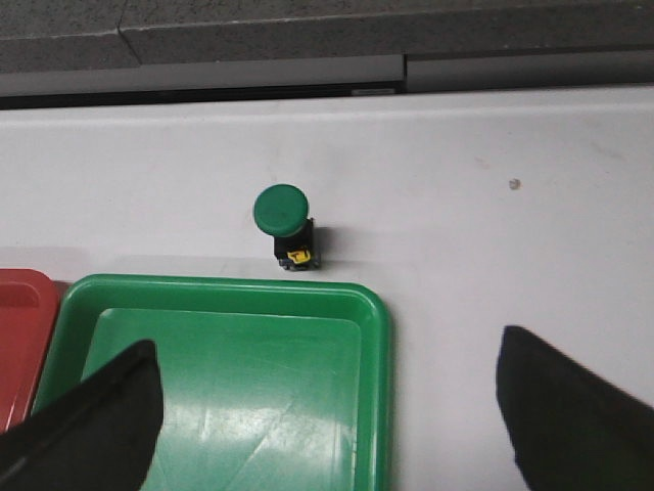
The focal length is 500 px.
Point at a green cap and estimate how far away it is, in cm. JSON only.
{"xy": [282, 205], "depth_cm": 33.7}
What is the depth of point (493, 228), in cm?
39.2
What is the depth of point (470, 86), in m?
0.452
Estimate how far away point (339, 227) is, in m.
0.409
